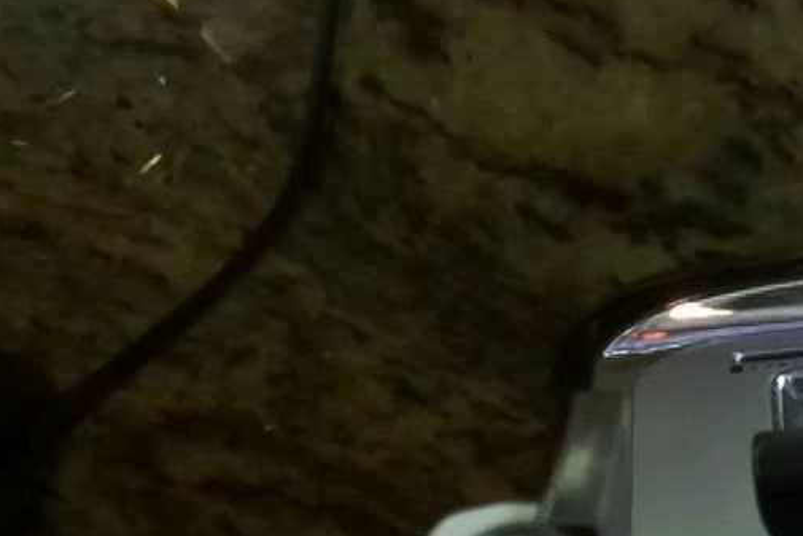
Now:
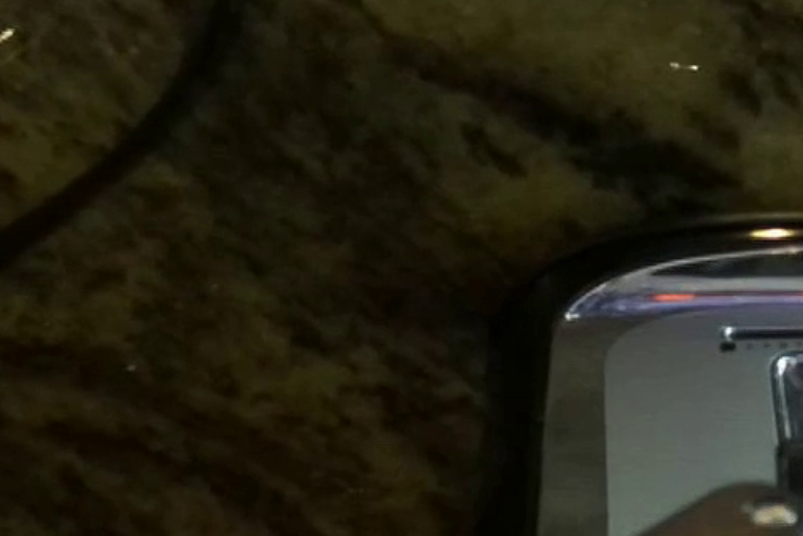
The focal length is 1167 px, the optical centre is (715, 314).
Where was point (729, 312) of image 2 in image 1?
[738, 340]
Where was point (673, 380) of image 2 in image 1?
[690, 400]
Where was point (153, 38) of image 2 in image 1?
[266, 157]
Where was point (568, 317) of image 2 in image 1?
[606, 355]
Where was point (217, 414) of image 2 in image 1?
[338, 462]
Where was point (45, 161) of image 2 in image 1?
[189, 263]
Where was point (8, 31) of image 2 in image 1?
[155, 157]
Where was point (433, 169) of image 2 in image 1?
[496, 242]
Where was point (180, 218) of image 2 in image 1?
[297, 300]
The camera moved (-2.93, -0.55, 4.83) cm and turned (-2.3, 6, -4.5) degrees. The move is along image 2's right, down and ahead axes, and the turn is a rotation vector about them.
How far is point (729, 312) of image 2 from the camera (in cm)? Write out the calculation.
Match in image 1: (738, 340)
Lens distortion: small
Without the rotation = (738, 340) rotated by (2.3, -6, 4.5) degrees = (615, 290)
Disparity in x = 615 - 729 = -114 px
Pixels from centre = 615 - 715 = -100 px
Depth = (focal length × move right - pixels from centre × move ahead) / disparity = (1167 × (-2.93) - (-100) × 4.83) / (-114) = (-3419.31 - (-483)) / (-114) = -2936.31 / (-114) = 25.8 cm
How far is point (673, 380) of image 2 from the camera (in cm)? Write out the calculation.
Match in image 1: (690, 400)
Lens distortion: small
Without the rotation = (690, 400) rotated by (2.3, -6, 4.5) degrees = (562, 346)
Disparity in x = 562 - 673 = -111 px
Pixels from centre = 562 - 715 = -153 px
Depth = (focal length × move right - pixels from centre × move ahead) / disparity = (1167 × (-2.93) - (-153) × 4.83) / (-111) = (-3419.31 - (-738.99)) / (-111) = -2680.32 / (-111) = 24.1 cm
